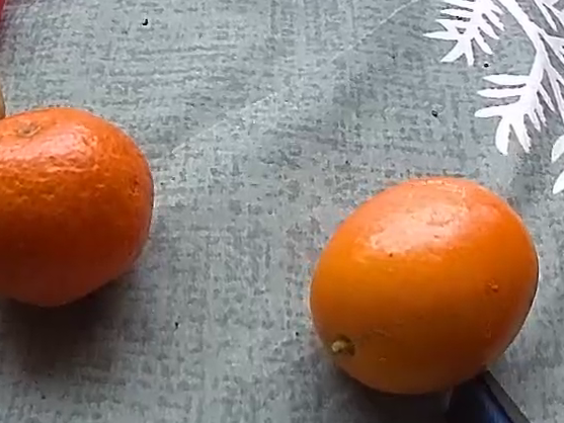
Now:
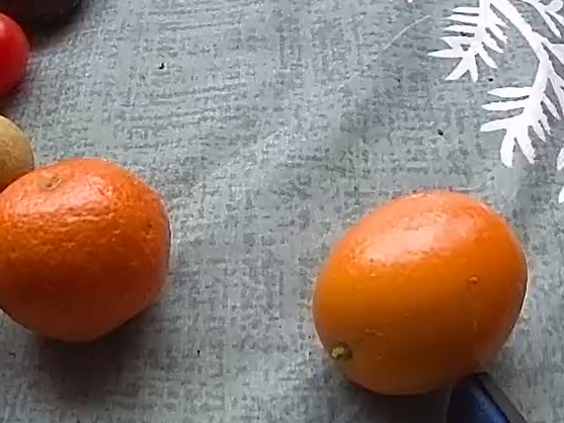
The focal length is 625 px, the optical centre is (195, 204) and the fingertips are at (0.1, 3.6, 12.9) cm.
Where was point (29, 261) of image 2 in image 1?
[2, 213]
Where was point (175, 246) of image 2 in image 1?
[156, 209]
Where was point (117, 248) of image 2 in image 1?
[101, 204]
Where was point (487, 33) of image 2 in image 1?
[483, 19]
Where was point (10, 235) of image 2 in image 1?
out of view
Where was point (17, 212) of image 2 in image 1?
out of view
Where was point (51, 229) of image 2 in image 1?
[28, 178]
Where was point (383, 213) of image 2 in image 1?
[393, 198]
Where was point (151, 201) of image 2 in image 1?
[137, 157]
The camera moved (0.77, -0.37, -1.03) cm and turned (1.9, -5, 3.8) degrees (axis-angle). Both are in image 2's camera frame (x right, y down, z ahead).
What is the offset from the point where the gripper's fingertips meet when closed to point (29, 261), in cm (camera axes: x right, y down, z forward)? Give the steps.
Match in image 1: (2, 213)
Lens distortion: small
With the camera's turn undone = (2, 213) rotated by (-1.9, 5, -3.8) degrees = (62, 244)
Parallax in x = 62 - 29 = 33 px
Pixels from centre = 62 - 195 = -133 px
Depth = (focal length × move right - pixels from centre × move ahead) / parallax = (625 × 0.77 - (-133) × (-1.03)) / 33 = (481.25 - 136.99) / 33 = 344.26 / 33 = 10.4 cm
Right of the camera = (x - centre x) × depth / focal length = (29 - 195) × 10.4 / 625 = -2.8 cm
Down from the camera = (y - centre y) × depth / focal length = (261 - 204) × 10.4 / 625 = 0.9 cm
Offset = (right, down, depth) - fingertips = (-2.8, 0.9, 10.4) - (0.1, 3.6, 12.9) = (-2.9, -2.7, -2.5) cm
Is that point where the fingertips would close? no
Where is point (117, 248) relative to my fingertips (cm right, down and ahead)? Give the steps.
Match in image 1: (101, 204)
Lens distortion: small
With the camera's turn undone = (101, 204) rotated by (-1.9, 5, -3.8) degrees = (157, 229)
Parallax in x = 157 - 117 = 40 px
Pixels from centre = 157 - 195 = -38 px
Depth = (focal length × move right - pixels from centre × move ahead) / parallax = (625 × 0.77 - (-38) × (-1.03)) / 40 = (481.25 - 39.14) / 40 = 442.11 / 40 = 11.1 cm
Right of the camera = (x - centre x) × depth / focal length = (117 - 195) × 11.1 / 625 = -1.4 cm
Down from the camera = (y - centre y) × depth / focal length = (248 - 204) × 11.1 / 625 = 0.8 cm
Offset = (right, down, depth) - fingertips = (-1.4, 0.8, 11.1) - (0.1, 3.6, 12.9) = (-1.5, -2.8, -1.8) cm
Is that point where the fingertips would close? no
